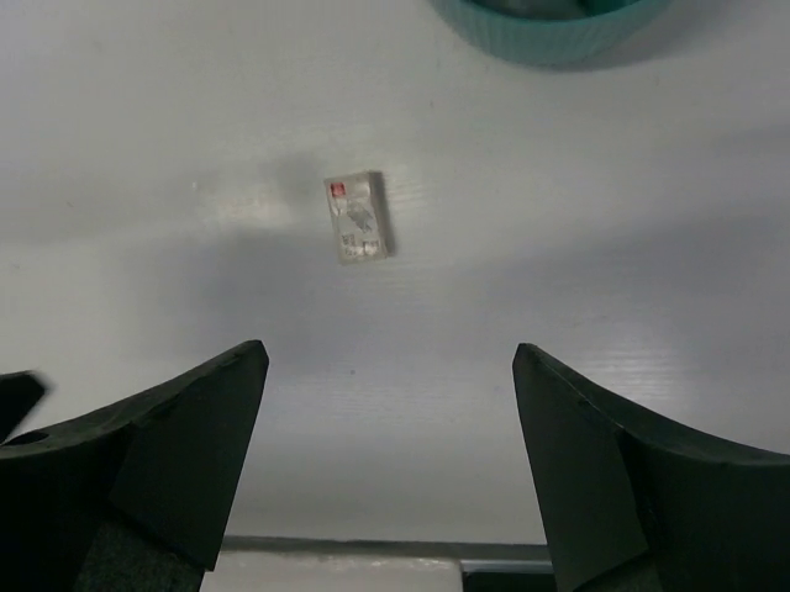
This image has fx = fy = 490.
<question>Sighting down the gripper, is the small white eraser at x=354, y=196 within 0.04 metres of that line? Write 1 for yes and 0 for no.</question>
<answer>0</answer>
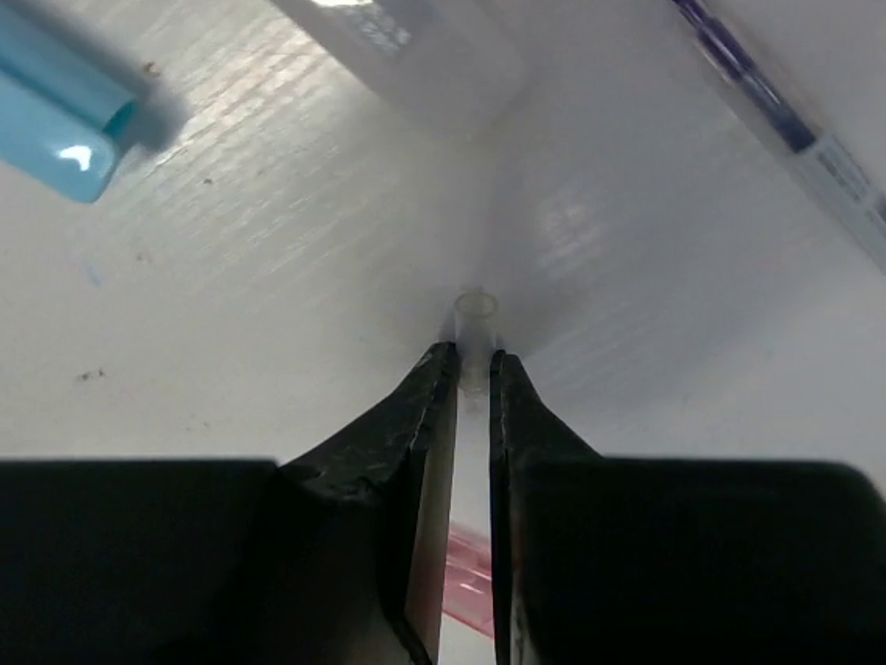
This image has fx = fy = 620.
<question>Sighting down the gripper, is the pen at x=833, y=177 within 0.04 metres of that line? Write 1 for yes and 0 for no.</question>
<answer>0</answer>
